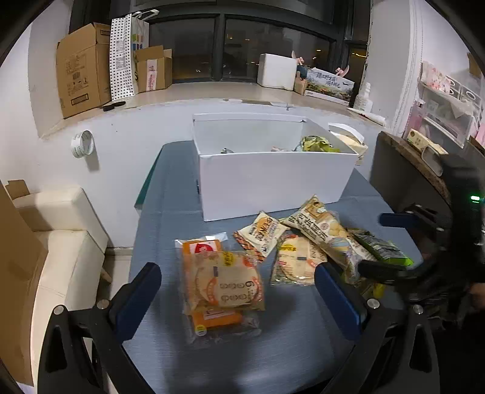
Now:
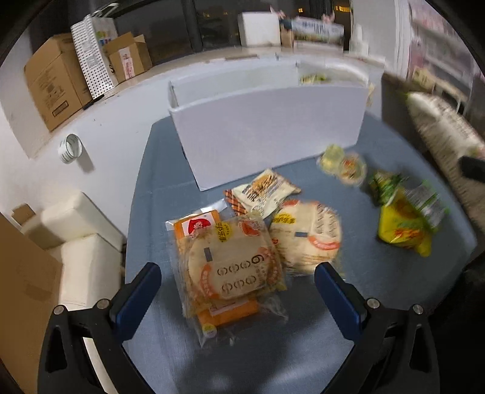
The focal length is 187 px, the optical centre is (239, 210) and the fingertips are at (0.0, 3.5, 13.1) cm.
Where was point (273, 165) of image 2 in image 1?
[266, 210]
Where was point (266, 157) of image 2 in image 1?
[264, 203]
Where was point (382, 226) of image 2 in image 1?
[346, 269]
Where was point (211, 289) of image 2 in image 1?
[213, 297]
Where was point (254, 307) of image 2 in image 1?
[238, 318]
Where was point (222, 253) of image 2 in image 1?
[225, 273]
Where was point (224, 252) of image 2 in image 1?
[227, 273]
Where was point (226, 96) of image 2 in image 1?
[245, 156]
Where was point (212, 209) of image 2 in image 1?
[215, 238]
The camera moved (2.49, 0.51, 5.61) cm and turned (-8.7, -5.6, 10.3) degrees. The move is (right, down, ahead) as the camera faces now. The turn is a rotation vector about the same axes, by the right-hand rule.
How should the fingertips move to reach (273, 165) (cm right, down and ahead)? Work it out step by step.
In image 1: (266, 210)
Lens distortion: too large to triangulate
Depth by eye ≈ 25.1 cm
Right of the camera ≈ 4.7 cm
Down from the camera ≈ -6.3 cm
Offset = (right, down, depth) - fingertips = (4.7, -6.3, 25.1) - (0.0, 3.5, 13.1) = (4.7, -9.8, 12.0) cm
Between the fingers? no
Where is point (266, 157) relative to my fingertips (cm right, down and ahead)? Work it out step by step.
In image 1: (264, 203)
Lens distortion: too large to triangulate
Depth by eye ≈ 23.6 cm
Right of the camera ≈ 3.6 cm
Down from the camera ≈ -6.9 cm
Offset = (right, down, depth) - fingertips = (3.6, -6.9, 23.6) - (0.0, 3.5, 13.1) = (3.6, -10.4, 10.5) cm
Between the fingers? no
